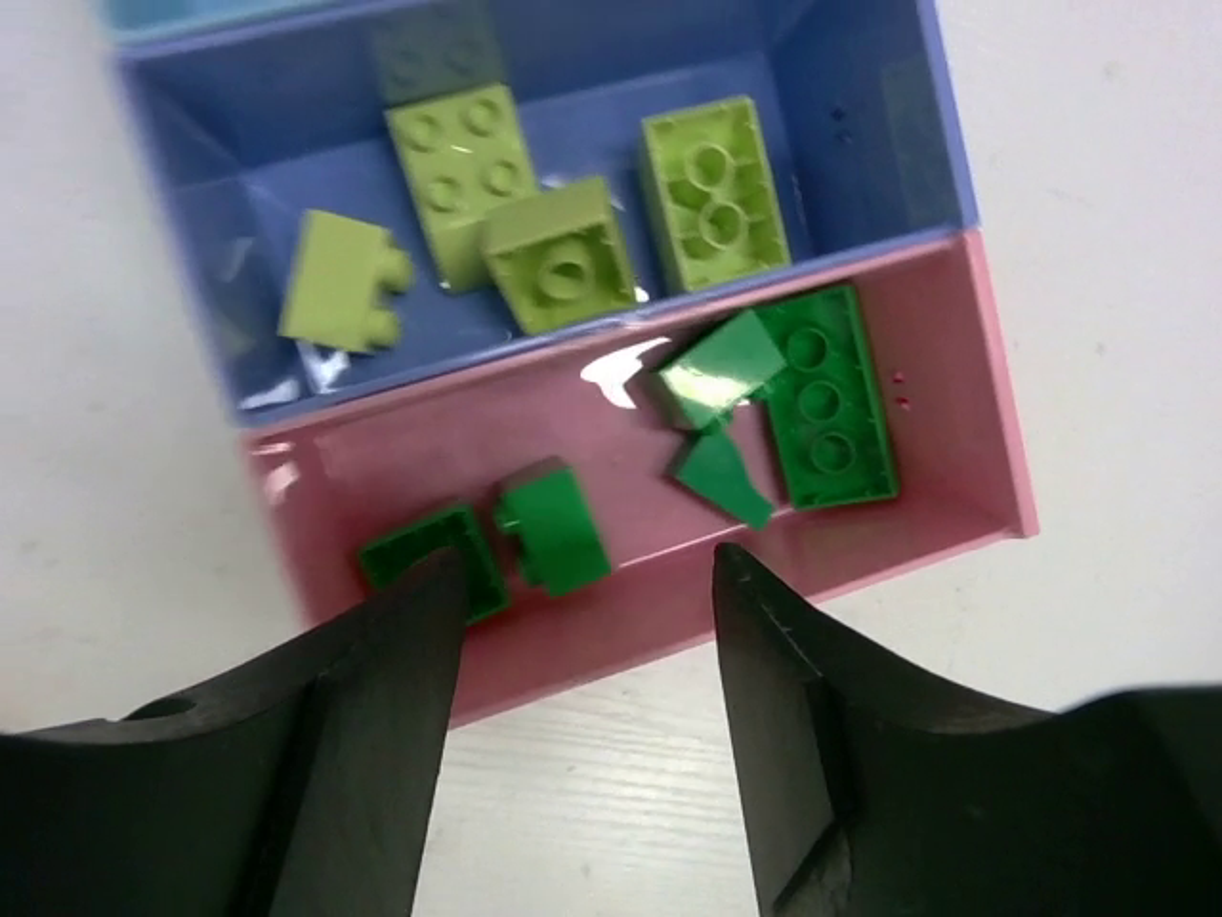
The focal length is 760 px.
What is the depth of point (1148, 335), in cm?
26.6
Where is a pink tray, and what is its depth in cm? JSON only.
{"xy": [367, 467], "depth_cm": 22.2}
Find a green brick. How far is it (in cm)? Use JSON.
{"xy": [711, 191], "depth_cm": 20.9}
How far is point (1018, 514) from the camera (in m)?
0.179
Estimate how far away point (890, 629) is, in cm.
26.0
